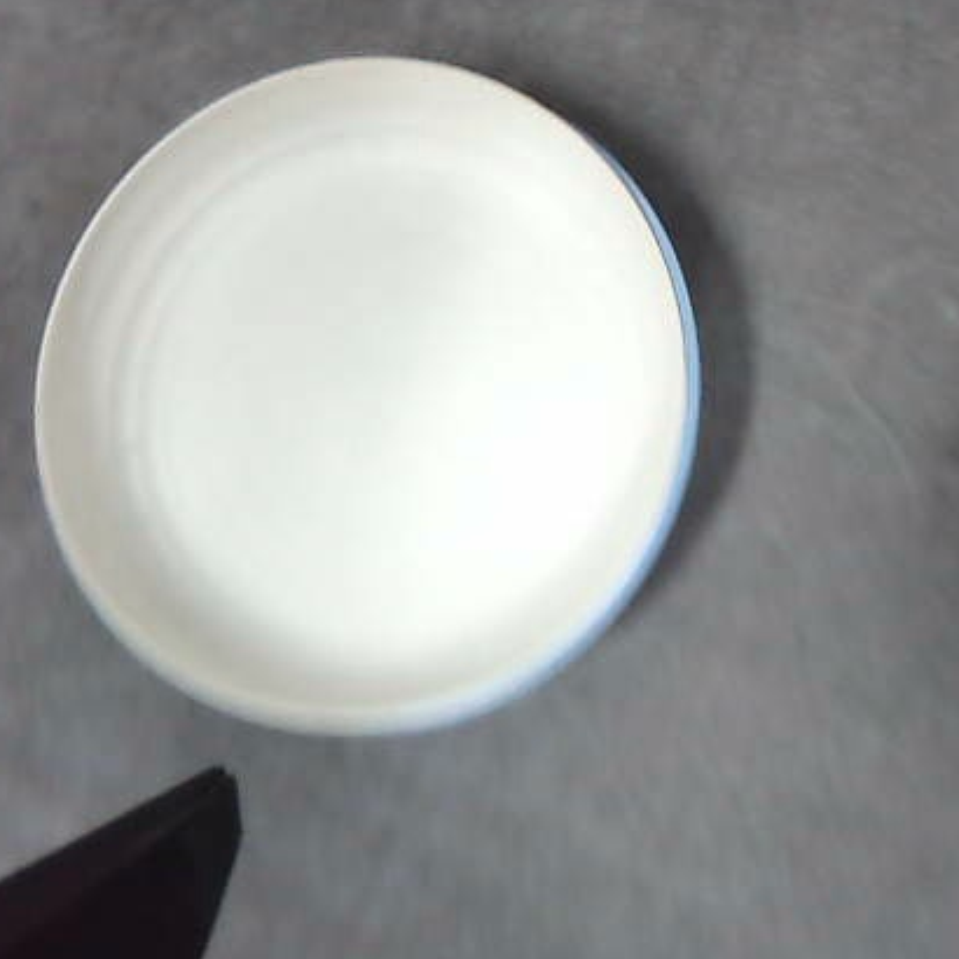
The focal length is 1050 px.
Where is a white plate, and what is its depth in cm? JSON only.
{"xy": [368, 391], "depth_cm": 33.5}
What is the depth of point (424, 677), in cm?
31.7
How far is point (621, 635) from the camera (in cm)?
31.8
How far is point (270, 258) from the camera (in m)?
0.346
